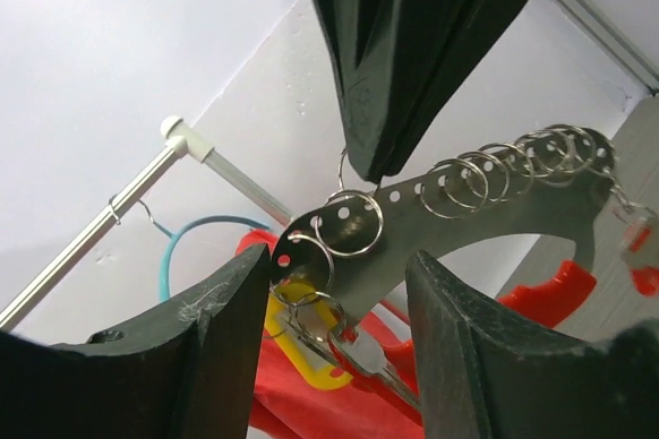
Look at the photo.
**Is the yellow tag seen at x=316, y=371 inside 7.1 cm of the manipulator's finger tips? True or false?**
True.

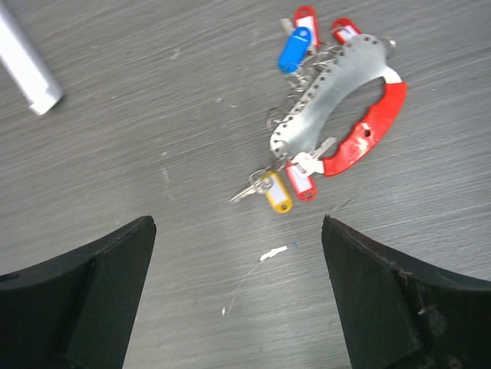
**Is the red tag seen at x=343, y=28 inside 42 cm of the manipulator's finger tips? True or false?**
True.

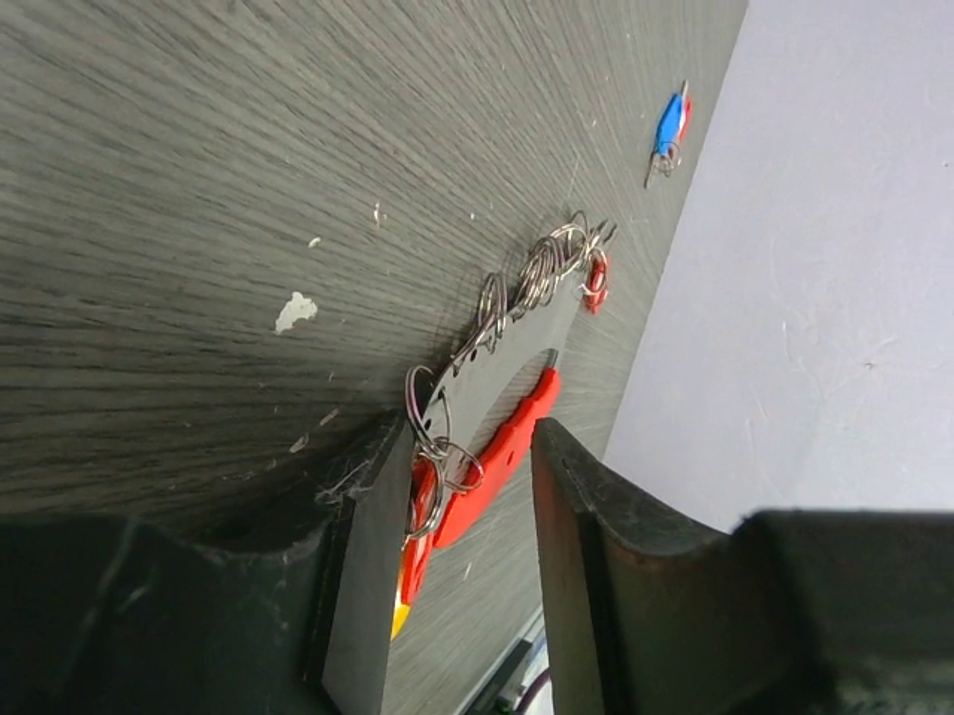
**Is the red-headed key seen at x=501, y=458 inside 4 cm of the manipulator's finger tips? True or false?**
False.

